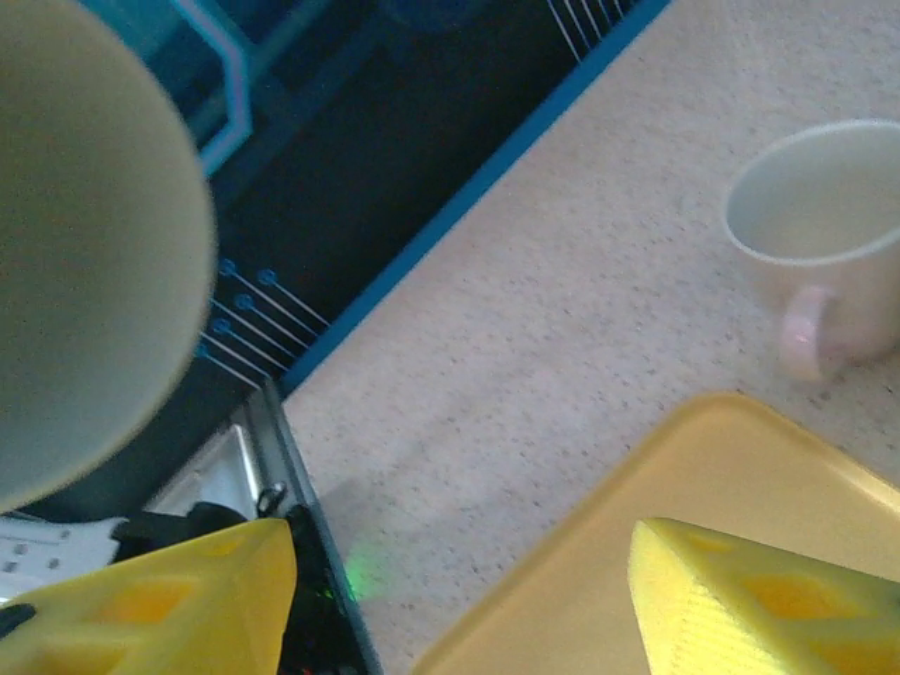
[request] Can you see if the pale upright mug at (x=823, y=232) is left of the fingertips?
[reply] nope
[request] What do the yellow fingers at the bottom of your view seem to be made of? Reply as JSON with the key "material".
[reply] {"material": "plastic"}
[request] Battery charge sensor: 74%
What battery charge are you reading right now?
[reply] 74%
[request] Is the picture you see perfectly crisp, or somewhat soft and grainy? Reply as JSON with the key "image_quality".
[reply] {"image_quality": "somewhat soft and grainy"}
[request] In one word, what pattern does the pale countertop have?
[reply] Speckled
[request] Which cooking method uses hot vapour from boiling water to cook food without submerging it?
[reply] Steaming
